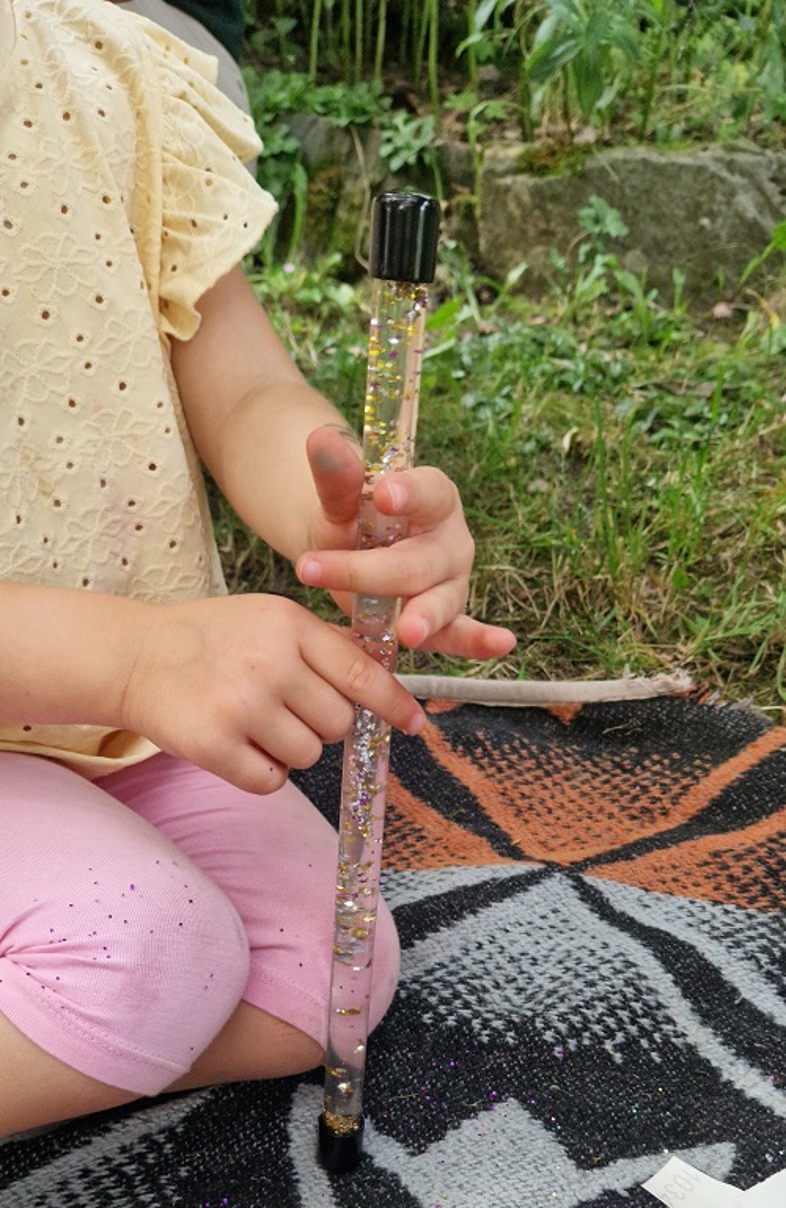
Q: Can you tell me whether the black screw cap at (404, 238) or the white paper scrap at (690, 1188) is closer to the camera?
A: Going with the black screw cap.
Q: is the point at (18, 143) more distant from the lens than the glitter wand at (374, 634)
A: yes
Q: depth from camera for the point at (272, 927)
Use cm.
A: Close to 68 cm.
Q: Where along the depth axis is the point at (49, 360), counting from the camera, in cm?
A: Maybe 70 cm.
